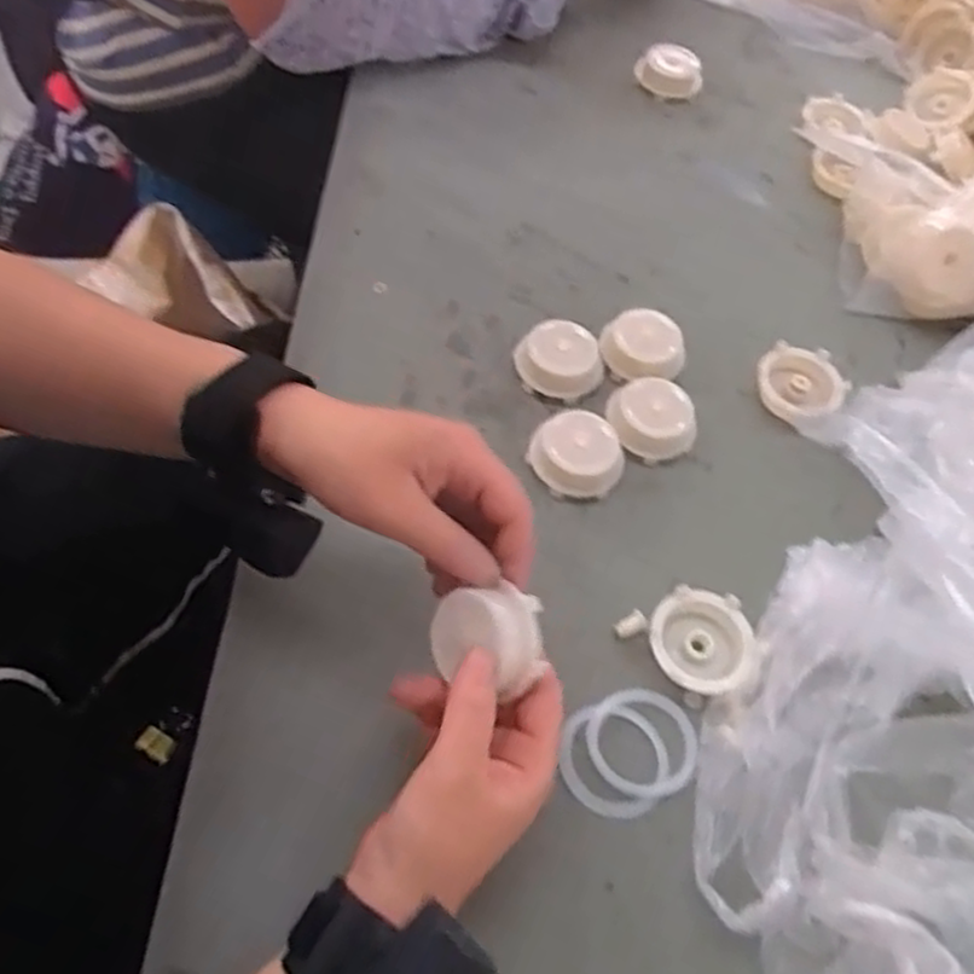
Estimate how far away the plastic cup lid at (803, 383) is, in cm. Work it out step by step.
Edge pixels: (756, 383), (850, 383)
Real size: about 6.0 cm
Apparent size = 850 - 756 = 94 px
Focal length: about 850 px
Distance from the camera = focal length * real size / apparent size = 850 * 6.0 / 94 = 54.3 cm
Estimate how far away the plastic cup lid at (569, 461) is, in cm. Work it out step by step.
Edge pixels: (525, 455), (624, 455)
Real size: about 5.7 cm
Apparent size = 624 - 525 = 99 px
Distance from the camera = focal length * real size / apparent size = 850 * 5.7 / 99 = 48.9 cm
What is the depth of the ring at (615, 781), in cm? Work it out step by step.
Edge pixels: (613, 704), (613, 819)
Real size: about 5.6 cm
Apparent size = 819 - 704 = 115 px
Distance from the camera = focal length * real size / apparent size = 850 * 5.6 / 115 = 41.4 cm
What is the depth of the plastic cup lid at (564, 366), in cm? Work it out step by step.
Edge pixels: (512, 360), (602, 360)
Real size: about 5.5 cm
Apparent size = 602 - 512 = 90 px
Distance from the camera = focal length * real size / apparent size = 850 * 5.5 / 90 = 51.9 cm
